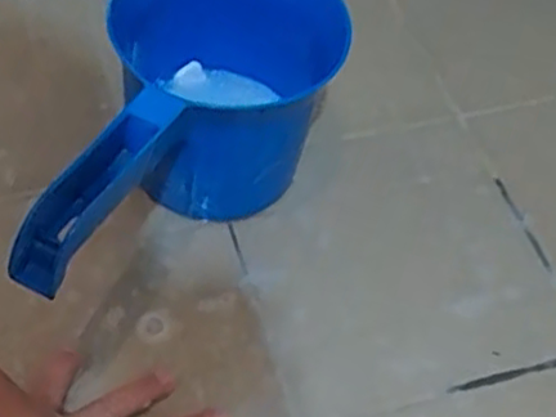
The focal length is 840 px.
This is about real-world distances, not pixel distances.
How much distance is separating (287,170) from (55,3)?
28.5 centimetres

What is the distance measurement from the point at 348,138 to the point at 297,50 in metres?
0.090

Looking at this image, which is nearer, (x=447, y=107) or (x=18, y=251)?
(x=18, y=251)

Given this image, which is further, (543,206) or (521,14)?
(521,14)

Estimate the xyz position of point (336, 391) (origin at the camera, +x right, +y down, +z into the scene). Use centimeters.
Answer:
(3.4, 10.7, 50.1)

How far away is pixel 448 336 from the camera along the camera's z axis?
0.540m

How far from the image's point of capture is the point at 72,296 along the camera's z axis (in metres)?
0.522

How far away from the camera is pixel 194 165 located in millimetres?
510

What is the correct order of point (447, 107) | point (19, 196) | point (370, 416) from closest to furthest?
point (370, 416), point (19, 196), point (447, 107)

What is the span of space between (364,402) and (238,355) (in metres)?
0.079

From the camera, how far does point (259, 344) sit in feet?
1.704

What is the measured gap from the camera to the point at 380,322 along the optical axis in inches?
21.12

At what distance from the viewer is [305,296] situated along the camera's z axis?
1.787 feet

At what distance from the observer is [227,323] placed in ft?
1.719

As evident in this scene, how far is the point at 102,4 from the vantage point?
2.232ft

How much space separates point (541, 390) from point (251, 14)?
0.305 m

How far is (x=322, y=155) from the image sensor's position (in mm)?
614

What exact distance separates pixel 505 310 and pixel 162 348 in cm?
22.4

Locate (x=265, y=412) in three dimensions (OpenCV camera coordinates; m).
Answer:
(-0.007, 0.117, 0.490)

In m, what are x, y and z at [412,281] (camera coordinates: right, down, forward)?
(0.087, 0.047, 0.559)

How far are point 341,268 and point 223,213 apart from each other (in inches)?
3.40

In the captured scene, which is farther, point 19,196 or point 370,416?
point 19,196

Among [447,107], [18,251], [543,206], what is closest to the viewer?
[18,251]
